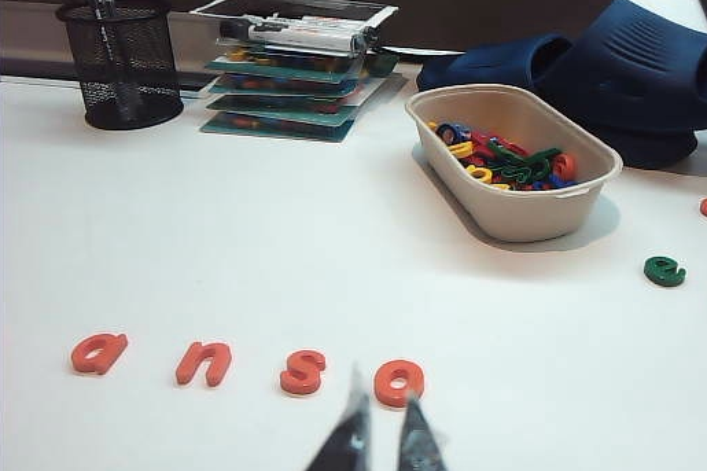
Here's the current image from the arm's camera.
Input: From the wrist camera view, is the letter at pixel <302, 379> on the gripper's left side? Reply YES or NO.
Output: YES
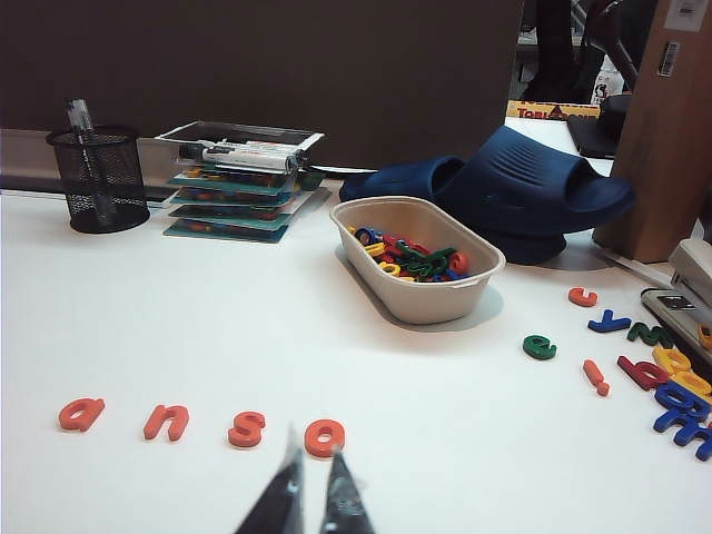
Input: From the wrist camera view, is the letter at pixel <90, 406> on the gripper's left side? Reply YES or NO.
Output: YES
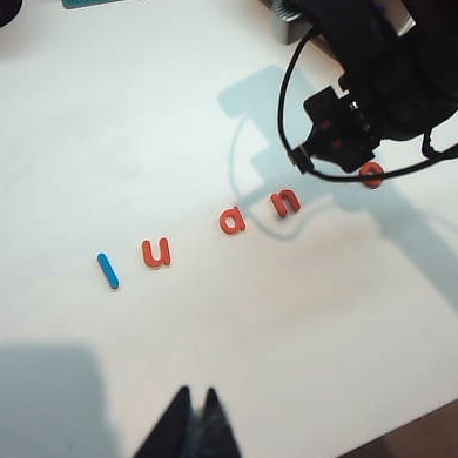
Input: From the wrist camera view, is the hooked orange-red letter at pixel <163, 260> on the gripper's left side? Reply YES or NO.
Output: YES
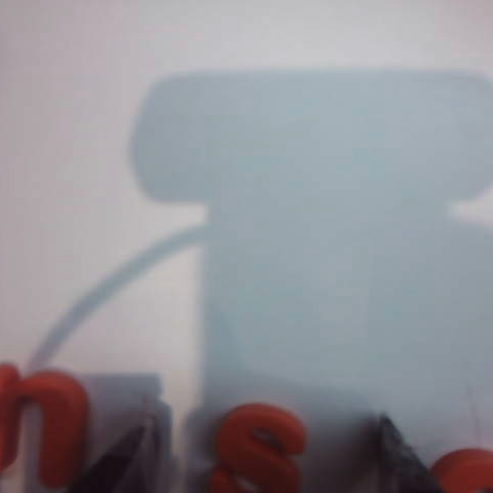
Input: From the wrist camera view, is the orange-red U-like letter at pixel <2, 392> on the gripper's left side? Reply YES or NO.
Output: YES
